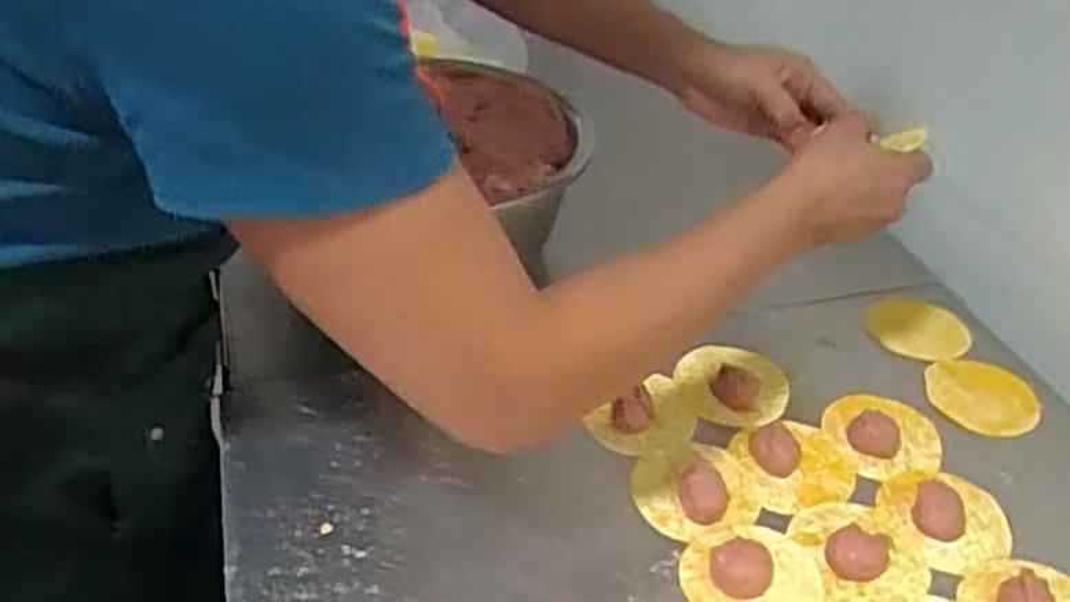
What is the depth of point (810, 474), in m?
0.664
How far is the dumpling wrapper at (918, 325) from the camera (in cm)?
77.2
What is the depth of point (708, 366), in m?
0.705
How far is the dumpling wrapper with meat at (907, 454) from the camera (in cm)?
69.0
